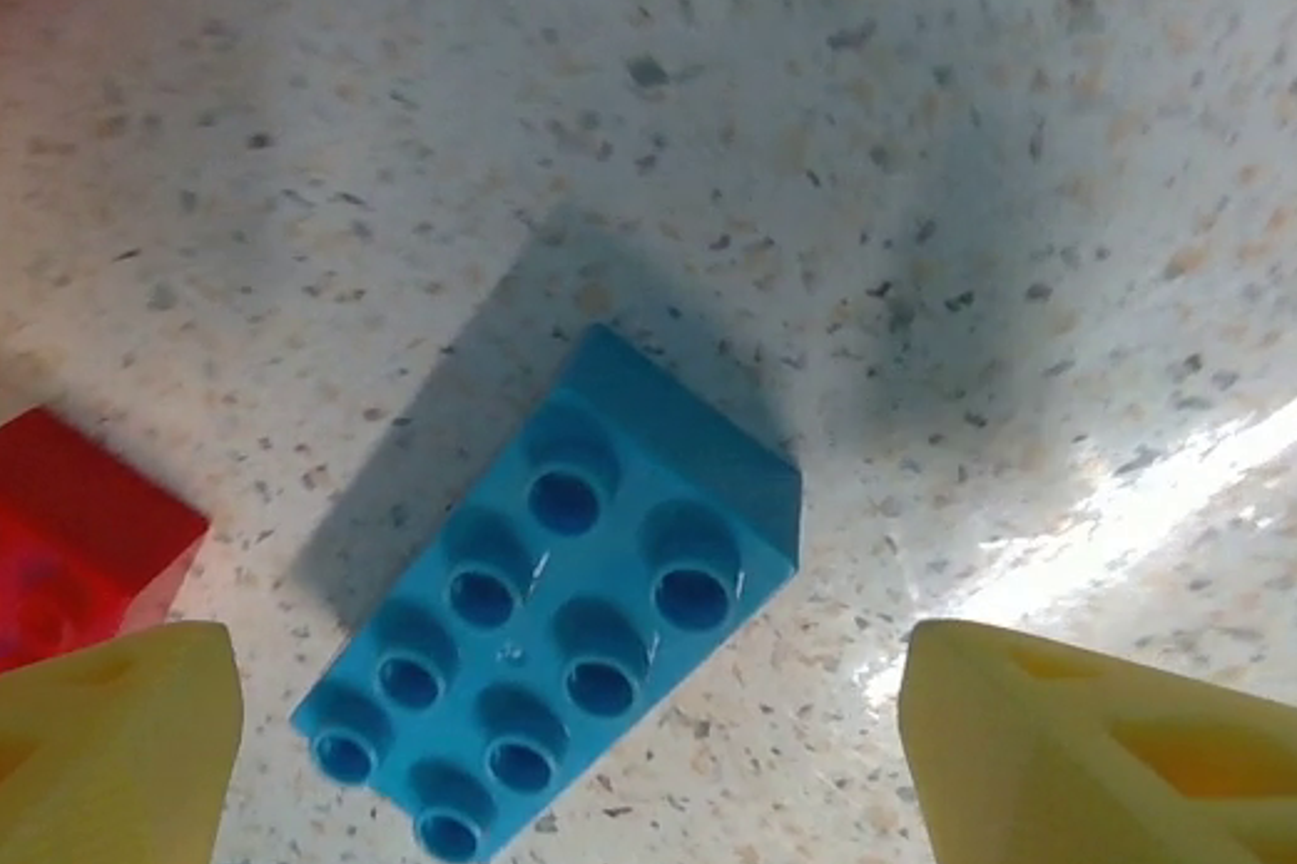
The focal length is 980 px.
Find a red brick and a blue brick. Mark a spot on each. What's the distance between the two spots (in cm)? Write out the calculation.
Red brick: at (23, 563), depth ≈ 12.7 cm
Blue brick: at (546, 628), depth ≈ 10.9 cm
Offset in the image plane ≈ 6.9 cm
Depth offset = 12.7 - 10.9 = 1.8 cm
Straight-line distance = √(offset in the image plane² + depth offset²) = √(6.9² + 1.8²) = 7.1 cm
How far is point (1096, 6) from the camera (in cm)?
9.3
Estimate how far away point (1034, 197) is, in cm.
9.9
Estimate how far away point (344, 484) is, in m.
0.133
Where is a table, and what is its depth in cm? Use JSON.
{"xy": [800, 26], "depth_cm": 10.0}
